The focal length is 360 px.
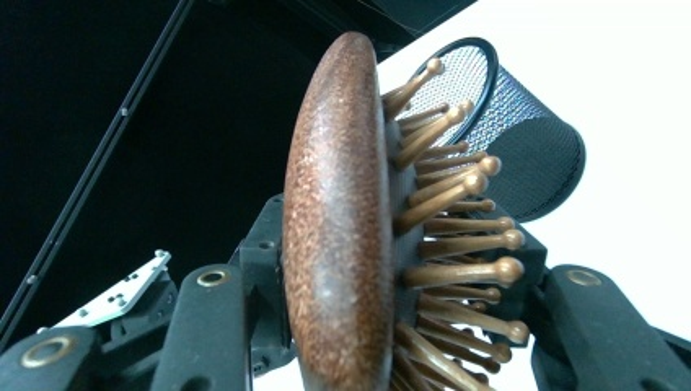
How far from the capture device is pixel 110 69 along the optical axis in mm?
1130

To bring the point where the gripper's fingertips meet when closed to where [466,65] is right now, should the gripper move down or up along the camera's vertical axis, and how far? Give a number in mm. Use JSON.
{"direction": "up", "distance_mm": 87}

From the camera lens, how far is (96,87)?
3.642 feet

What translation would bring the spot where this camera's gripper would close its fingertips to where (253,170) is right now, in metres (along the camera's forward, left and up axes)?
(1.299, 0.373, 0.104)

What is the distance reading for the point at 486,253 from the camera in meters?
0.079

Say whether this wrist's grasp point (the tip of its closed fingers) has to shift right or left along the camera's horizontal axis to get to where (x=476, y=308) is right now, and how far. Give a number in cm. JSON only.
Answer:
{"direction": "right", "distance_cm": 2.0}

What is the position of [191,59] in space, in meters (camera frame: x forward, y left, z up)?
(1.284, 0.559, 0.493)

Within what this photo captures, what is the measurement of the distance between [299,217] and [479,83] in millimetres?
195

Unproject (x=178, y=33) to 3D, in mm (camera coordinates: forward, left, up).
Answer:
(1253, 593, 575)

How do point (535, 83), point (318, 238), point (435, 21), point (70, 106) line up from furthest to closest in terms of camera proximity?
point (435, 21) > point (70, 106) > point (535, 83) > point (318, 238)

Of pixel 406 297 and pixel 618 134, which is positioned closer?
pixel 406 297

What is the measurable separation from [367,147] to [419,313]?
0.126ft

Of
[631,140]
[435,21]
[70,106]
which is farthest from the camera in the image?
[435,21]

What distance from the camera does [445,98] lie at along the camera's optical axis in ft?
0.814

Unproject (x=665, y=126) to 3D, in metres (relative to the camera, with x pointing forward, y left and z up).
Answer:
(0.191, -0.175, 0.037)

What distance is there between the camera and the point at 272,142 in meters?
1.465

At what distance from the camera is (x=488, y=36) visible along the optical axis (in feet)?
1.178

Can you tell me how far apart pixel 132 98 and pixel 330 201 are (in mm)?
1324

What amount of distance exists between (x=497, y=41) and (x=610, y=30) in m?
0.111

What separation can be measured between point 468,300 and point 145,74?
1366mm

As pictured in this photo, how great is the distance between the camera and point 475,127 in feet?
0.607

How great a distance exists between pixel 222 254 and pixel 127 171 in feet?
1.399

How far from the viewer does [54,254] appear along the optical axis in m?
1.020

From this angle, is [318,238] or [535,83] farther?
[535,83]

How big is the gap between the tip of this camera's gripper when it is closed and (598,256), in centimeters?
15.6

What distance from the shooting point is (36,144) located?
1024mm

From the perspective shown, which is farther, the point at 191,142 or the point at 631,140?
the point at 191,142
